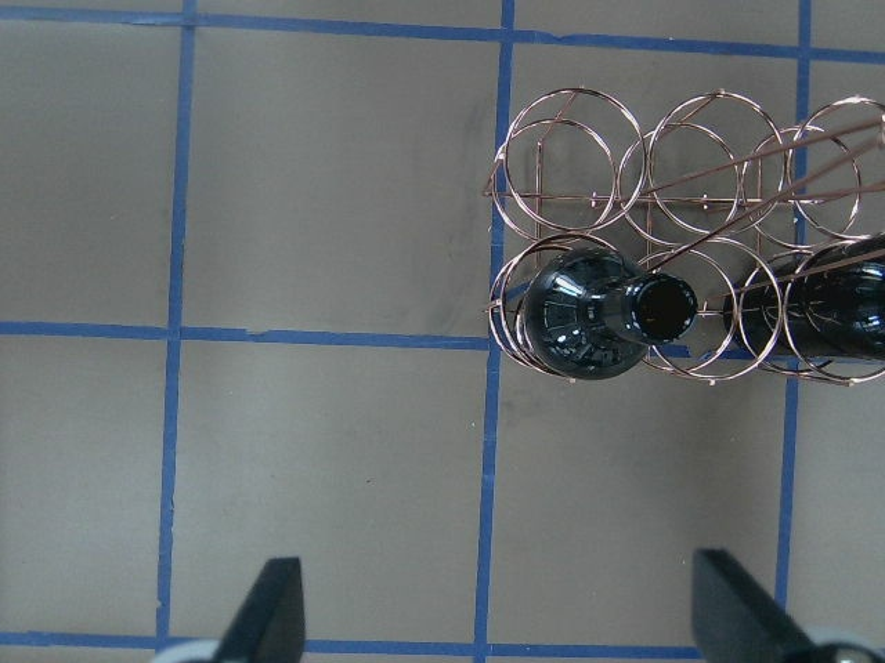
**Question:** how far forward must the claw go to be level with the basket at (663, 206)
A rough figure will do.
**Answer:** 0.34m

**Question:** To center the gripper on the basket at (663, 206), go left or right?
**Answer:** right

